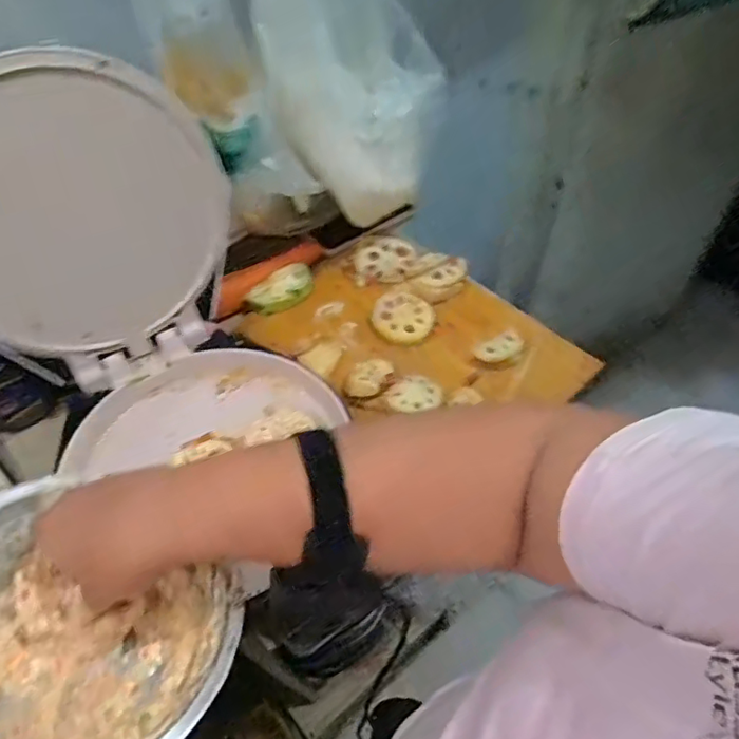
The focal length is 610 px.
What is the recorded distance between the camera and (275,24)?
614 mm

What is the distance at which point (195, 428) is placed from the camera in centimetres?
63.1

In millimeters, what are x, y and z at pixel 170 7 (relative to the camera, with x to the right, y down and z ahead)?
(-187, -339, 572)

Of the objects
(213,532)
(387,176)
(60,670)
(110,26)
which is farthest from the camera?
(387,176)

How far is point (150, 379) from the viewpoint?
2.115 feet

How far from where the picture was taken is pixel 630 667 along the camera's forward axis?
26.2 cm

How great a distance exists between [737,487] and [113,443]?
1.786 feet

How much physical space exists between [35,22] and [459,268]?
495 millimetres

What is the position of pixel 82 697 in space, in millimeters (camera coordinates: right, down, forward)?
(-186, 212, 395)

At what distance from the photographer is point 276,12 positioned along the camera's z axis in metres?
0.606

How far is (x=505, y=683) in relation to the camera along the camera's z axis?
0.344 meters

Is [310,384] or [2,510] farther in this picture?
[310,384]

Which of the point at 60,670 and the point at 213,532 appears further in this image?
the point at 60,670

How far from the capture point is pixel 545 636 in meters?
0.343

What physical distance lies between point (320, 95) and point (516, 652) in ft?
1.782

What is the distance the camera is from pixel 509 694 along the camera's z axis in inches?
13.18

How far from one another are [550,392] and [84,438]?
487mm

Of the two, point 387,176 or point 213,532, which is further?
point 387,176

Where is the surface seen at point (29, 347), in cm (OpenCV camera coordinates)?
(-32.7, -2.1, 58.6)

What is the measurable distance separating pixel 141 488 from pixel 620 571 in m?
0.250

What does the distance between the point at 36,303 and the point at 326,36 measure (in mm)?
386

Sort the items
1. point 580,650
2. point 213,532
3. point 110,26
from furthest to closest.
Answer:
point 110,26
point 213,532
point 580,650

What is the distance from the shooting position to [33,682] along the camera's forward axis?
15.78 inches
